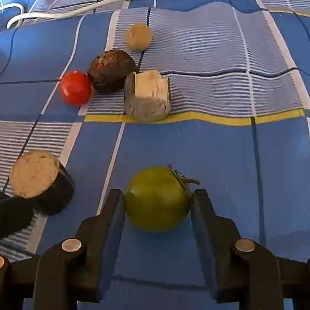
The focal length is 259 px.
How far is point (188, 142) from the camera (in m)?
0.166
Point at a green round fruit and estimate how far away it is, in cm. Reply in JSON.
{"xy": [156, 199], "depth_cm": 11.4}
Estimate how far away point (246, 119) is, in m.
0.169
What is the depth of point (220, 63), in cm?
20.4
